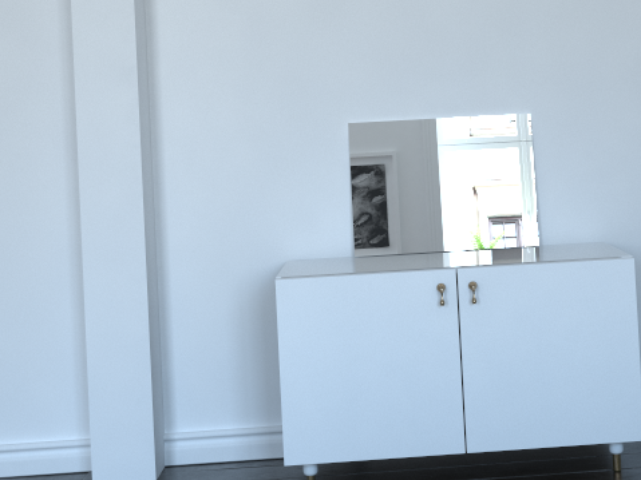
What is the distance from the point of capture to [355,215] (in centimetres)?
446

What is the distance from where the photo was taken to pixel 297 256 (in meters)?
4.53

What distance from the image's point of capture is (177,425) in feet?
15.1

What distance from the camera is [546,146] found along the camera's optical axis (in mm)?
4442

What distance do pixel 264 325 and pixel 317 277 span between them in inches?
25.7

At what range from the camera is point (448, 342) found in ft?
13.0

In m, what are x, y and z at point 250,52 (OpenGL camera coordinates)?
(-0.26, 0.71, -4.46)

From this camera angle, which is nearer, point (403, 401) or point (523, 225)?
point (403, 401)

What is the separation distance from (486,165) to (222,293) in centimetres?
110

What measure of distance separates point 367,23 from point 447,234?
0.86m

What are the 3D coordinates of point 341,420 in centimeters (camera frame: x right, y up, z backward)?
(8, -59, -400)

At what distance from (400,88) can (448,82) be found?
0.61ft

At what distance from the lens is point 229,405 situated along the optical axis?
4.59 metres

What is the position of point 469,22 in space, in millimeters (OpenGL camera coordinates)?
(564, 830, -4414)

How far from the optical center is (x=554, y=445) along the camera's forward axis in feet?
13.1

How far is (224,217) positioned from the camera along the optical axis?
453 centimetres

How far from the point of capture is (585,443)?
156 inches

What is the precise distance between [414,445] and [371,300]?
502 millimetres

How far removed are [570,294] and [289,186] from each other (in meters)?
1.18

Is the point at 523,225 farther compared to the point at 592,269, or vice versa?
the point at 523,225

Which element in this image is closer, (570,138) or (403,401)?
(403,401)
